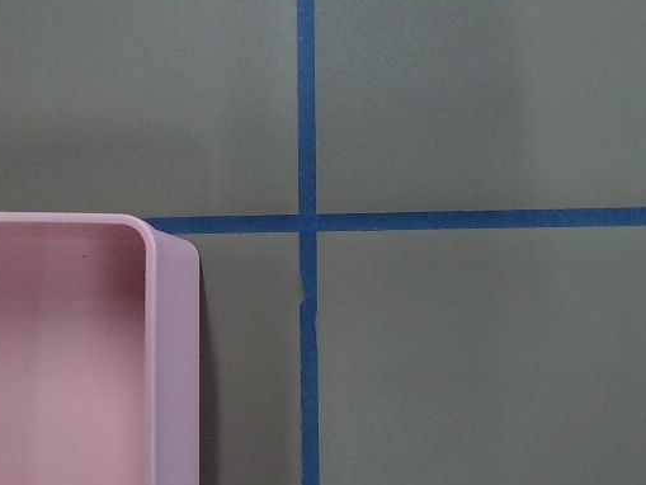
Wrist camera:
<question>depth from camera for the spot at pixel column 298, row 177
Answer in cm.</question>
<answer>34.2 cm</answer>
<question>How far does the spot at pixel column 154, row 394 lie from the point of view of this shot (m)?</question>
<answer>0.238 m</answer>
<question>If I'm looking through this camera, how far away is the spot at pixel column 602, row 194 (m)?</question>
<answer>0.334 m</answer>
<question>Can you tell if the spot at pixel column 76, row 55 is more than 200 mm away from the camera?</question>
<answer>yep</answer>
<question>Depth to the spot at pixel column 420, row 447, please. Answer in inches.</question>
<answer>13.3 in</answer>
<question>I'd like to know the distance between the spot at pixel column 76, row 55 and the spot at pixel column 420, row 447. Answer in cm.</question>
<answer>30.7 cm</answer>
